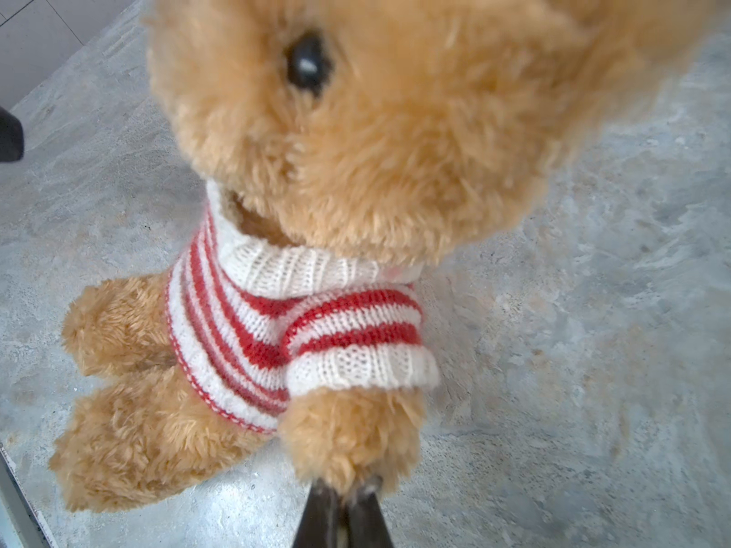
From the lens, point [388, 444] is about 0.080 m away.
The camera is separated from point [614, 339] by 0.192 m.
Depth-wise, of point [425, 73] and point [115, 308], the nearer is point [425, 73].
The z-distance from the camera to point [565, 326] is 0.197 m.
Relative to the camera, point [477, 458] sits at a depth of 0.171 m.
